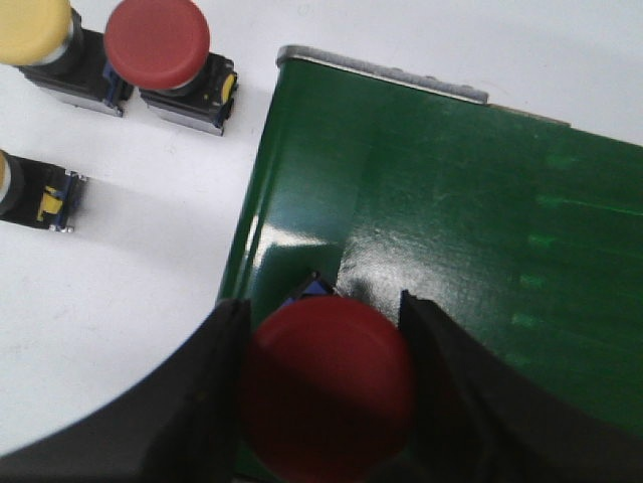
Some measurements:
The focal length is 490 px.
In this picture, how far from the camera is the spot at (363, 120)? 18.4 cm
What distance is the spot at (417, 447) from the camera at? 10.8 cm
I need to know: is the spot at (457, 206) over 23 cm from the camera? No
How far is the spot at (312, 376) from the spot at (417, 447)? 2.9 cm
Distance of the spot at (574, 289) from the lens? 17.9 cm
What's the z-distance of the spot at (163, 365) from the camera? 8.8 cm
